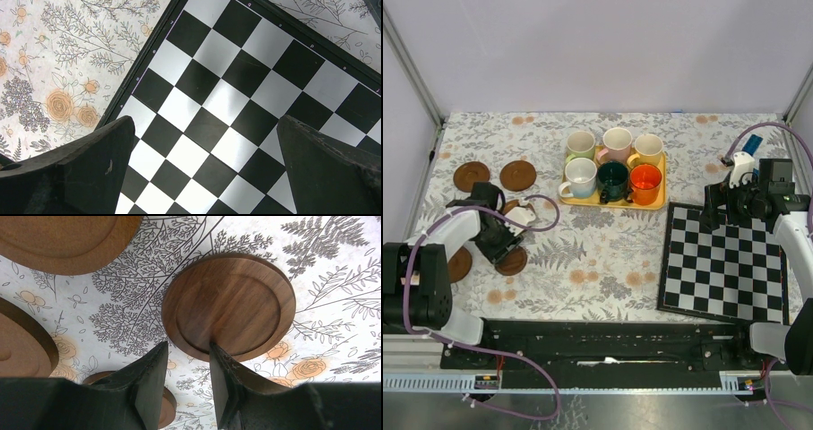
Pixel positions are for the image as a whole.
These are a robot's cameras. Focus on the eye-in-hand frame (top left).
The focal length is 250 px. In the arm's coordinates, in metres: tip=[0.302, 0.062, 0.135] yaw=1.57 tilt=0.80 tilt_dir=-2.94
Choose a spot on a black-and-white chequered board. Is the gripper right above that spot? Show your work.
Black-and-white chequered board: at (237, 81)
Spot straight below the gripper: (229, 97)
Gap right in the image ≈ 0.008 m
Gap up in the image ≈ 0.016 m
Image right, in the arm's axes = (cos(yaw), sin(yaw)) = (cos(1.57), sin(1.57)) = (0.001, 1.000)
Image up, in the arm's axes = (-sin(yaw), cos(yaw)) = (-1.000, 0.001)
Move = gap right · image right + gap up · image up = 0.008 · (0.001, 1.000) + 0.016 · (-1.000, 0.001) = (-0.016, 0.008) m
Goal = tip + move = (0.302, 0.062) + (-0.016, 0.008) = (0.286, 0.070) m
Distance to move = √((-0.016)² + 0.008²) = 0.018 m
Lined up (within 0.02 m)? 0.018 < 0.02, so yes
